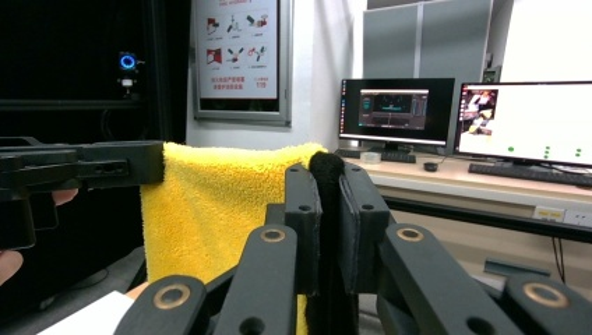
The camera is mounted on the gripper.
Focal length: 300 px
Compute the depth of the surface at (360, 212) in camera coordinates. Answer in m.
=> 0.075 m.
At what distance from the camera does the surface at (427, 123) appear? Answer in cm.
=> 165.0 cm.
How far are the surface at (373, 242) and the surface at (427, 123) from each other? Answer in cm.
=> 174.2 cm.
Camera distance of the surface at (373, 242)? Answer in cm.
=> 7.7 cm.
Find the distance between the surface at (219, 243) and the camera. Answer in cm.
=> 16.3 cm.
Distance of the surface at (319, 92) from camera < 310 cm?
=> Yes.
